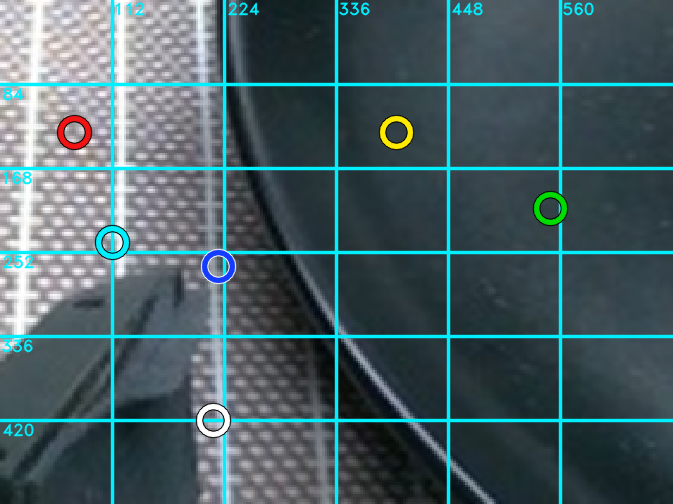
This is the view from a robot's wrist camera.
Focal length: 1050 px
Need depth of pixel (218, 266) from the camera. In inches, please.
6.1 inches
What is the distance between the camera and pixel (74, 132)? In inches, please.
6.4 inches
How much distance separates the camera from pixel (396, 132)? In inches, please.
6.3 inches
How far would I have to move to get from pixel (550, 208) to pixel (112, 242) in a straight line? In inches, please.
2.6 inches
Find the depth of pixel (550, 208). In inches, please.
6.5 inches
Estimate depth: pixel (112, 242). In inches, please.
6.0 inches
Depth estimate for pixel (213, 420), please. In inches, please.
5.6 inches
